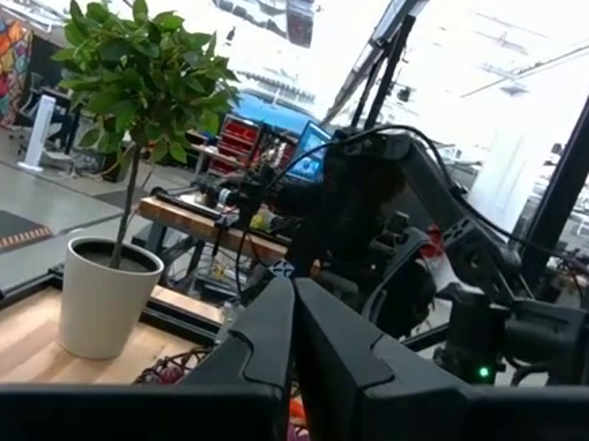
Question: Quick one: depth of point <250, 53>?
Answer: 5.185 m

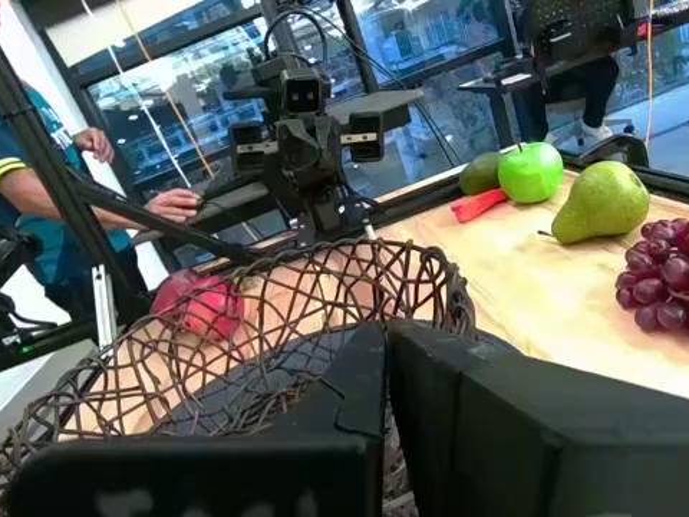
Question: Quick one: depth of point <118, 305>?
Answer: 0.747 m

